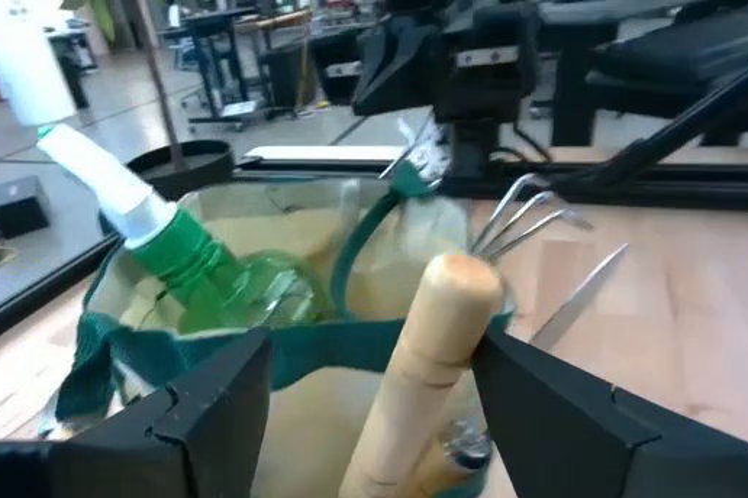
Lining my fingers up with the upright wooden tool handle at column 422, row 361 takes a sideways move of 0.9 cm to the right.
